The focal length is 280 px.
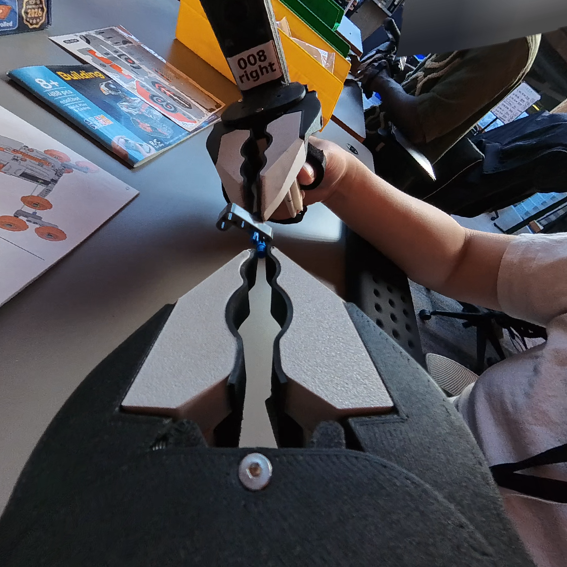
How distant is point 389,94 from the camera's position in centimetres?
91.9

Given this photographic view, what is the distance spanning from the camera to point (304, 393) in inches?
2.71

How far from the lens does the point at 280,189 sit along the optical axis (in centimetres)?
16.5

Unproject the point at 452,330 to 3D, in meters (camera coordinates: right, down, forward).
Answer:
(1.113, 0.315, 1.981)

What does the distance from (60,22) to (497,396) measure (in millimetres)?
639

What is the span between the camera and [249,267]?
0.119 m

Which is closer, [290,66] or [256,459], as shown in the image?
[256,459]

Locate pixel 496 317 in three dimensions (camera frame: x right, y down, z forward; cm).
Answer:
(126.8, 20.0, 180.2)

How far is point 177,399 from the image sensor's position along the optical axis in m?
0.065

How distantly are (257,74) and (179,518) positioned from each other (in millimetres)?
285

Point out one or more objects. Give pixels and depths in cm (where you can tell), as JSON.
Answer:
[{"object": "grey beam", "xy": [243, 221], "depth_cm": 14.8}, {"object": "blue pin", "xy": [259, 245]}]

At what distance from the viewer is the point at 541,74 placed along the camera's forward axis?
5.067 m

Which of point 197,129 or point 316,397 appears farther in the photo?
point 197,129

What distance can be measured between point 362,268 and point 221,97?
335mm

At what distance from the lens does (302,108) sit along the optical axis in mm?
207

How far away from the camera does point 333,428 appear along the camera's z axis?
61 millimetres

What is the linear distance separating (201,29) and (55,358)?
20.31 inches

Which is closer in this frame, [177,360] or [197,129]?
[177,360]
